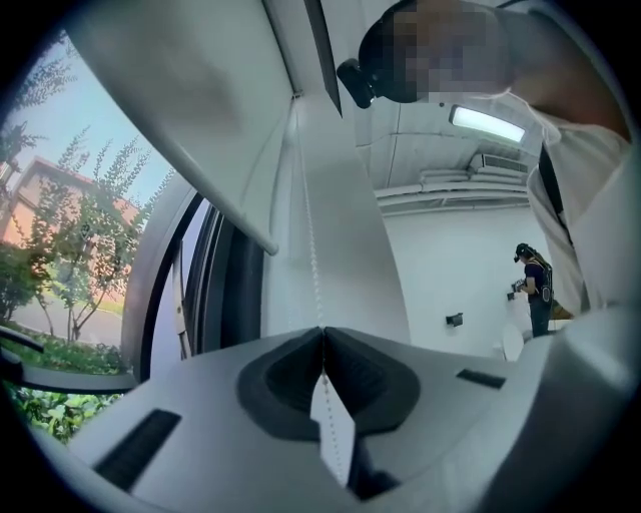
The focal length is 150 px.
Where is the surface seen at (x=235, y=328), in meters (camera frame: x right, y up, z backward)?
(-0.131, -0.113, -0.201)

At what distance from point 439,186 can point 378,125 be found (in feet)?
3.627

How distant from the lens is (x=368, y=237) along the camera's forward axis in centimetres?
25.6

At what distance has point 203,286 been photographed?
18.4 cm

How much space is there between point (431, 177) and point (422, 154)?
0.355 meters

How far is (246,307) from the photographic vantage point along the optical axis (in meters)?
0.215

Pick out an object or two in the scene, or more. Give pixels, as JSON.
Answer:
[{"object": "bead chain", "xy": [311, 249]}]

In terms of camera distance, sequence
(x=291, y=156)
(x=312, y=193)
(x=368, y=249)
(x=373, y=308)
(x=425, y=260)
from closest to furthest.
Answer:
1. (x=373, y=308)
2. (x=368, y=249)
3. (x=312, y=193)
4. (x=291, y=156)
5. (x=425, y=260)

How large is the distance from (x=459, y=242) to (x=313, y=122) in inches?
95.27

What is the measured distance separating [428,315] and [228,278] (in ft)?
6.635

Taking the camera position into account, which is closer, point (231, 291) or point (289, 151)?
point (231, 291)

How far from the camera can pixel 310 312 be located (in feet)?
0.744

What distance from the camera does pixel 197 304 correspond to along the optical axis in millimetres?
175

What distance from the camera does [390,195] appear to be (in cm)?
173.7

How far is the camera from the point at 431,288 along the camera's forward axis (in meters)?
1.607

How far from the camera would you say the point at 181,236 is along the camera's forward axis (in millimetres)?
271

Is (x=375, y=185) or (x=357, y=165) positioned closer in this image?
(x=357, y=165)

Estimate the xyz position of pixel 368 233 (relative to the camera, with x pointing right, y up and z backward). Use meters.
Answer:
(0.084, 0.037, -0.259)
